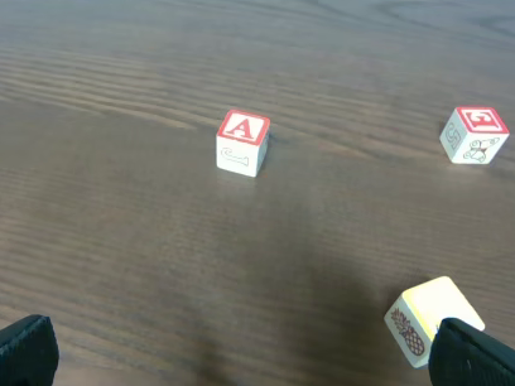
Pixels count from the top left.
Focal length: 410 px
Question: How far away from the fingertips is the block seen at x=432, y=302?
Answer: Estimated at 14.2 cm.

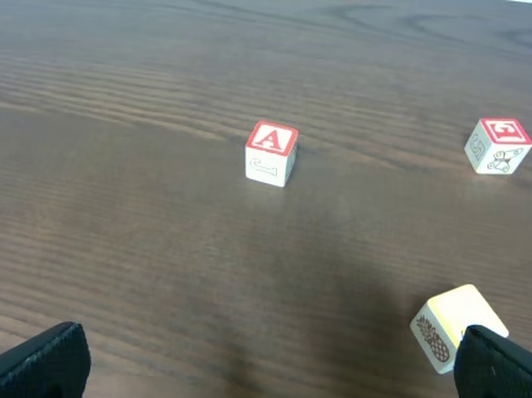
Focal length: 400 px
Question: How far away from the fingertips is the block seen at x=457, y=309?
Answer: Estimated at 14.2 cm.

